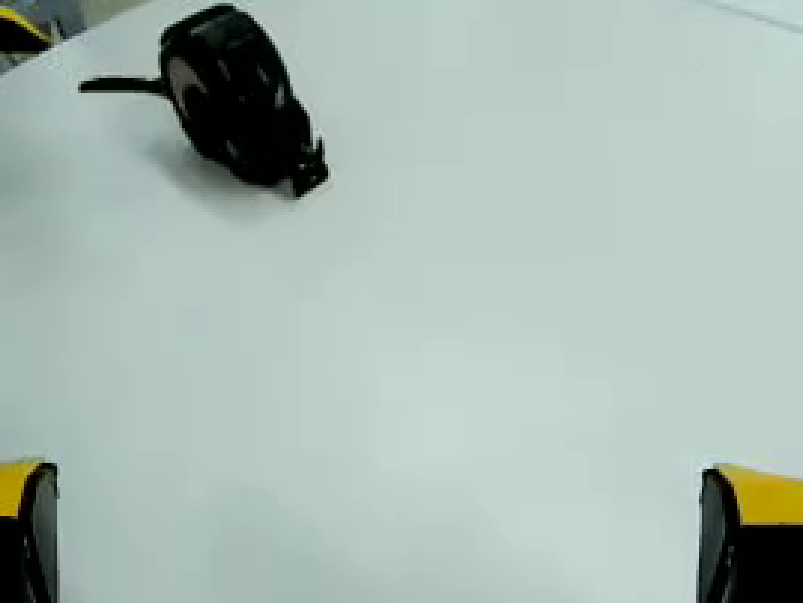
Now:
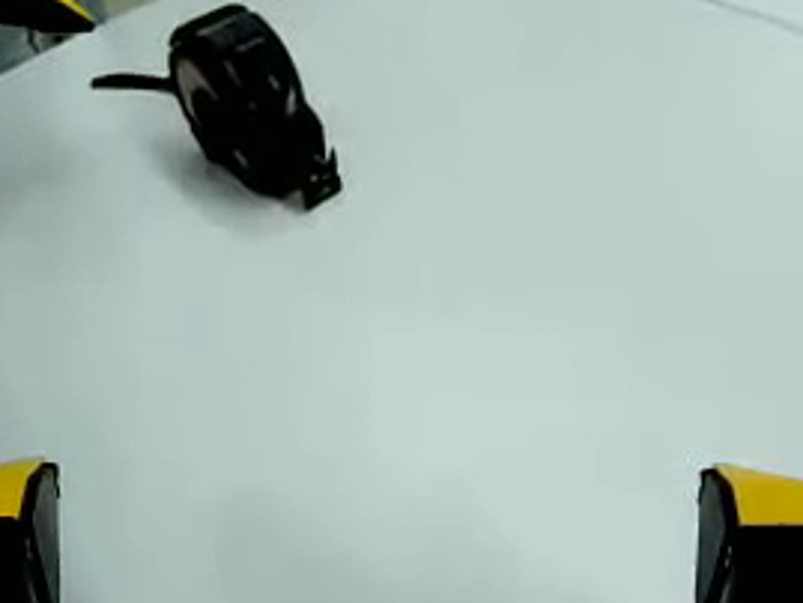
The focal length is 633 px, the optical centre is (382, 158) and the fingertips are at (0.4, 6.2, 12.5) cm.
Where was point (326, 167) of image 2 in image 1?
[313, 157]
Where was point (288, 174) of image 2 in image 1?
[277, 165]
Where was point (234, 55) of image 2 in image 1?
[225, 51]
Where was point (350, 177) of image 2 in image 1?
[337, 167]
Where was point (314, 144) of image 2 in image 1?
[302, 135]
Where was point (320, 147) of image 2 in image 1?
[308, 138]
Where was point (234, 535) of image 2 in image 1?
[228, 535]
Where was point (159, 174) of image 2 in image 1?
[150, 171]
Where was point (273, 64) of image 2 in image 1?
[262, 59]
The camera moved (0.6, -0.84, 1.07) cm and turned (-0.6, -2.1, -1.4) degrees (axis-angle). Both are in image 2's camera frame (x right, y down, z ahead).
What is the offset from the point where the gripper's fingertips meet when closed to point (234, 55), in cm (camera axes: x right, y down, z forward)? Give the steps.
Match in image 1: (225, 51)
Lens distortion: small
Corrected for the turn = (225, 51) rotated by (0.6, 2.1, 1.4) degrees = (252, 42)
Parallax in x = 252 - 234 = 18 px
Pixels from centre = 252 - 382 = -130 px
Depth = (focal length * move right - pixels from centre * move ahead) / parallax = (633 * 0.6 - (-130) * 1.07) / 18 = (379.8 - (-139.1)) / 18 = 518.9 / 18 = 28.8 cm
Right of the camera: about -6.9 cm
Down from the camera: about -4.8 cm
From the fingertips = (right, down, depth) - fingertips = (-6.9, -4.8, 28.8) - (0.4, 6.2, 12.5) = (-7.3, -11.0, 16.3) cm
If I closed now, would that point be between the fingertips? no
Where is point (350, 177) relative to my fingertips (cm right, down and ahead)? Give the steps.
Match in image 1: (337, 167)
Lens distortion: small
Corrected for the turn = (337, 167) rotated by (0.6, 2.1, 1.4) degrees = (360, 160)
Parallax in y = 160 - 177 = -17 px
Pixels from centre = 160 - 158 = 2 px
Depth = (focal length * move down - pixels from centre * move ahead) / parallax = (633 * (-0.84) - 2 * 1.07) / (-17) = (-531.72 - 2.14) / (-17) = -533.86 / (-17) = 31.4 cm
Right of the camera = (x - centre x) * depth / focal length = (350 - 382) * 31.4 / 633 = -1.6 cm
Down from the camera = (y - centre y) * depth / focal length = (177 - 158) * 31.4 / 633 = 0.9 cm
From the fingertips = (right, down, depth) - fingertips = (-1.6, 0.9, 31.4) - (0.4, 6.2, 12.5) = (-2.0, -5.3, 18.9) cm
If I closed now, would that point be between the fingertips? no
